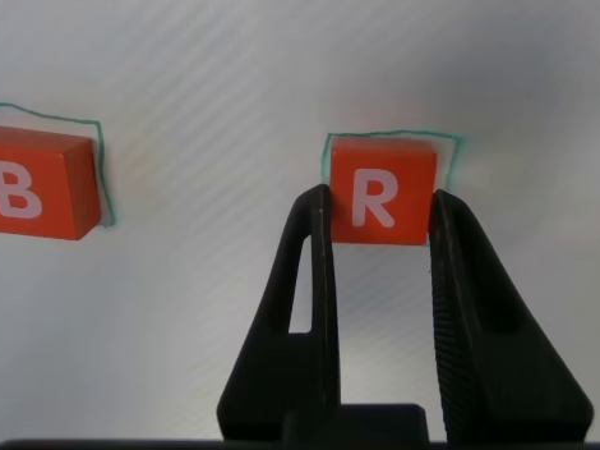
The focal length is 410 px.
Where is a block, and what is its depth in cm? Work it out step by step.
Position in the image: (24, 168)
Opposite edges: (21, 233), (32, 131)
Span in pixels = sqrt((32 - 21)**2 + (233 - 131)**2) = 103 px
Actual span ~ 3.1 cm
Depth = focal length * actual span / span in pixels = 410 * 3.1 / 103 = 12.3 cm
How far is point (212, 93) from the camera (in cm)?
12.2
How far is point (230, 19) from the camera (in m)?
0.113
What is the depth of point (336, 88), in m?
0.122
